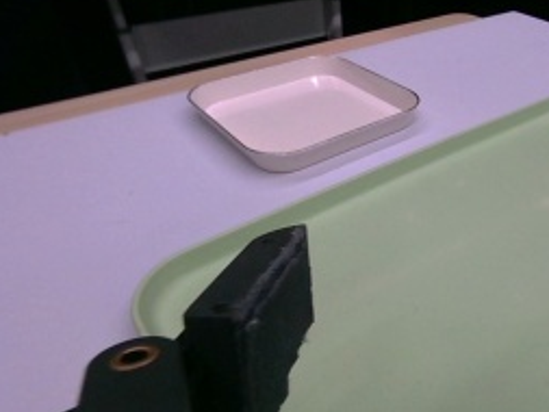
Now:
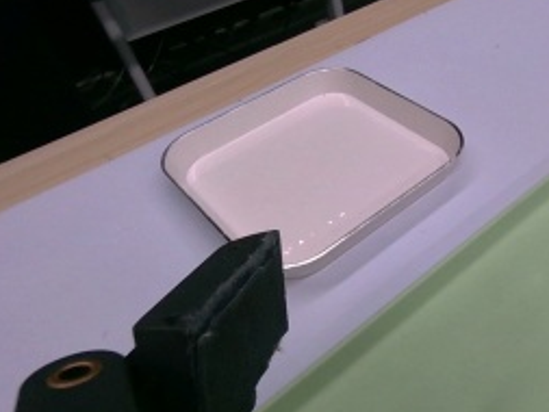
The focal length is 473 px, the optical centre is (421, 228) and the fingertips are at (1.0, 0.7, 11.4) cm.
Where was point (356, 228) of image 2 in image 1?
[331, 140]
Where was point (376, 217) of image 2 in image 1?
[347, 135]
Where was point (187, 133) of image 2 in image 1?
[212, 79]
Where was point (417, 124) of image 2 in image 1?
[387, 95]
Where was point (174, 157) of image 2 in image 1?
[199, 94]
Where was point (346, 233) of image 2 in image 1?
[323, 140]
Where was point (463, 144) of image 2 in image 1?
[418, 102]
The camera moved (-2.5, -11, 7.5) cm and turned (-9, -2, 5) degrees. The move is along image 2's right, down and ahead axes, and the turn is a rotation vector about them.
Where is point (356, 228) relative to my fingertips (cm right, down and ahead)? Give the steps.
Same point in image 1: (331, 140)
Lens distortion: small
Without the rotation = (331, 140) rotated by (9, 2, -5) degrees = (334, 69)
Shift in y = 69 − 228 = -159 px
Pixels from centre = 69 − 228 = -159 px
Depth = (focal length × move down − pixels from centre × move ahead) ÷ shift = (473 × (-11) − (-159) × 7.5) ÷ (-159) = (-5203 − (-1192.5)) ÷ (-159) = -4010.5 ÷ (-159) = 25.2 cm
Right of the camera = (x − centre x) × depth ÷ focal length = (356 − 421) × 25.2 ÷ 473 = -3.5 cm
Down from the camera = (y − centre y) × depth ÷ focal length = (228 − 228) × 25.2 ÷ 473 = 0.0 cm
From the fingertips = (right, down, depth) − fingertips = (-3.5, 0.0, 25.2) − (1.0, 0.7, 11.4) = (-4.5, -0.7, 13.8) cm
Between the fingers? no
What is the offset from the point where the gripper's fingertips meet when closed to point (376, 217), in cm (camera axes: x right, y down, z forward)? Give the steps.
Same point in image 1: (347, 135)
Lens distortion: small
Without the rotation = (347, 135) rotated by (9, 2, -5) degrees = (350, 62)
Shift in y = 62 − 217 = -155 px
Pixels from centre = 62 − 228 = -166 px
Depth = (focal length × move down − pixels from centre × move ahead) ÷ shift = (473 × (-11) − (-166) × 7.5) ÷ (-155) = (-5203 − (-1245)) ÷ (-155) = -3958 ÷ (-155) = 25.5 cm
Right of the camera = (x − centre x) × depth ÷ focal length = (376 − 421) × 25.5 ÷ 473 = -2.4 cm
Down from the camera = (y − centre y) × depth ÷ focal length = (217 − 228) × 25.5 ÷ 473 = -0.6 cm
From the fingertips = (right, down, depth) − fingertips = (-2.4, -0.6, 25.5) − (1.0, 0.7, 11.4) = (-3.4, -1.3, 14.1) cm
Between the fingers? no
